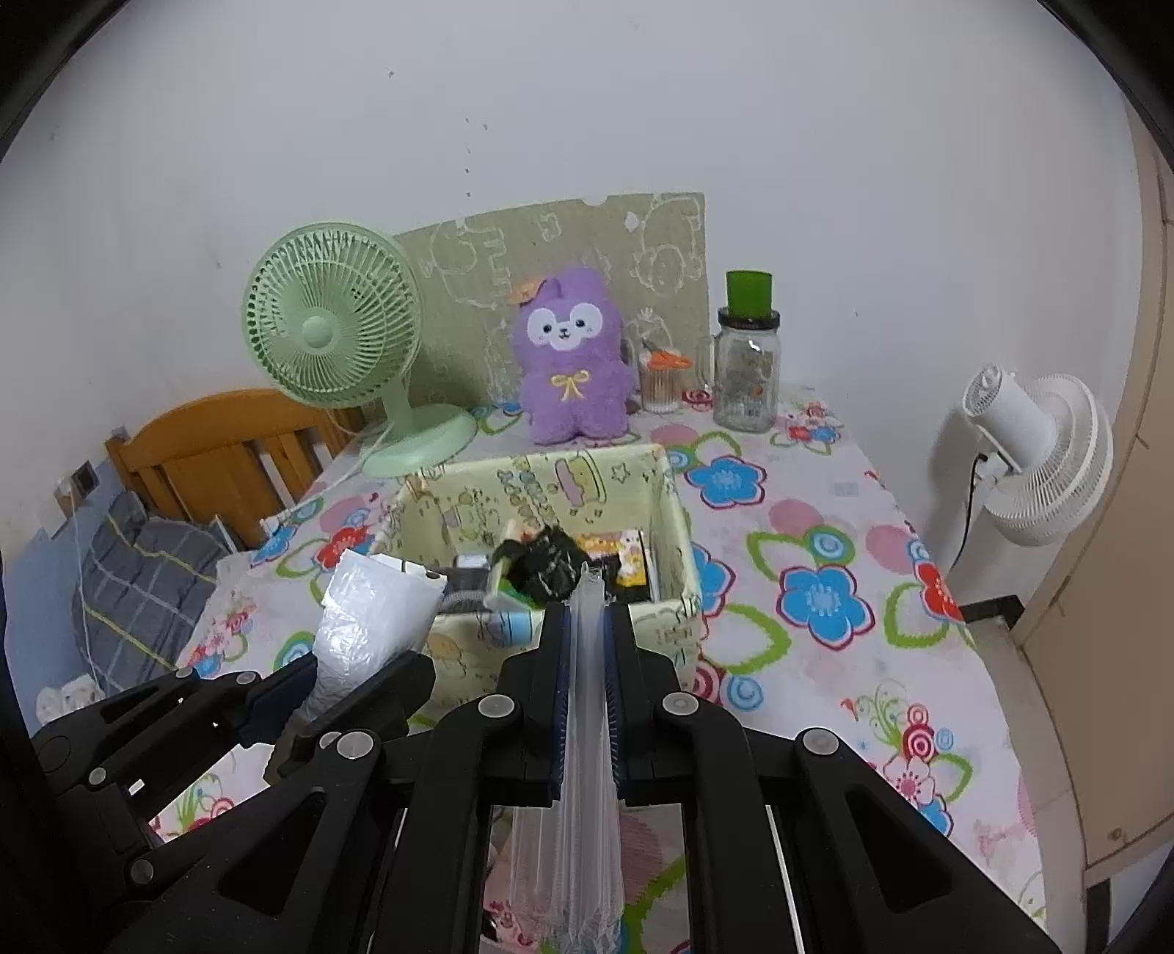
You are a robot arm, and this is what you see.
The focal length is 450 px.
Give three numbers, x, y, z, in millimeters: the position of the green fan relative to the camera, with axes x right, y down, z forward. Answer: (-248, -190, 367)
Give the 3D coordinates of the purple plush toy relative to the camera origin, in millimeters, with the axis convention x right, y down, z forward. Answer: (-7, -136, 502)
